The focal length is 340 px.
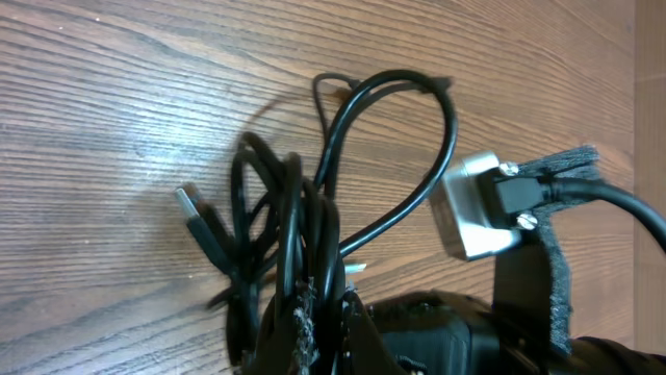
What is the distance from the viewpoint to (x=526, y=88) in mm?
469

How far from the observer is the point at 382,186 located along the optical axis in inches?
12.65

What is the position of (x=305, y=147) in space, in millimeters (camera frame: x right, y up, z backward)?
(-23, 33, -276)

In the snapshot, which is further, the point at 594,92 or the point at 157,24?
the point at 594,92

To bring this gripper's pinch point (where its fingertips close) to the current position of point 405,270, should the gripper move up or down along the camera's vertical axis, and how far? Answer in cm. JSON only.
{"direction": "down", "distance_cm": 4.8}

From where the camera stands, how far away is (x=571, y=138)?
1.792 ft

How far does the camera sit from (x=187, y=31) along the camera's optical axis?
22.7 cm

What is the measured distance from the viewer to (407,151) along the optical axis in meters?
0.340

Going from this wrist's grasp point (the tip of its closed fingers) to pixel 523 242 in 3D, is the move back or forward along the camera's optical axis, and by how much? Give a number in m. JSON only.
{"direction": "forward", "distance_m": 0.027}

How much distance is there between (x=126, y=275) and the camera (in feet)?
0.678

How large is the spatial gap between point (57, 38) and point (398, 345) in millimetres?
236

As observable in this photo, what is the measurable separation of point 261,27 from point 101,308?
218 millimetres

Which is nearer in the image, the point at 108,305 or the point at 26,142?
the point at 26,142

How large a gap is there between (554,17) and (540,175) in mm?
546

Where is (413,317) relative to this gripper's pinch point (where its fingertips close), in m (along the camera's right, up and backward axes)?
(0.030, -0.013, -0.027)

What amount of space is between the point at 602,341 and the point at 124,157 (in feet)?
0.841

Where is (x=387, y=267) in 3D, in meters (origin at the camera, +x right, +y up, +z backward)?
(0.051, -0.076, -0.325)

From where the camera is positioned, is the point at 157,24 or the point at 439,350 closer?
the point at 439,350

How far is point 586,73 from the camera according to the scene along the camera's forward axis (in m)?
0.580

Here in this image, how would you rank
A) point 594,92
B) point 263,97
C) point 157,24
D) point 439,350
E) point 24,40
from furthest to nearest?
1. point 594,92
2. point 263,97
3. point 157,24
4. point 24,40
5. point 439,350

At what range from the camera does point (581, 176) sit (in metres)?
0.117

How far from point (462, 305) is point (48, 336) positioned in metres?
0.219

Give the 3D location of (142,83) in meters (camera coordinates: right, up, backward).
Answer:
(-0.121, 0.066, -0.212)

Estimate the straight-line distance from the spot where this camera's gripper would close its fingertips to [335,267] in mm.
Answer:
12

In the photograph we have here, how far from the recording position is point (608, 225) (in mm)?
631

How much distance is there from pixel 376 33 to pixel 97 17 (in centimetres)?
22.1

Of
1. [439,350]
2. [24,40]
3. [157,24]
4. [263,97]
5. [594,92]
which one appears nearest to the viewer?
[439,350]
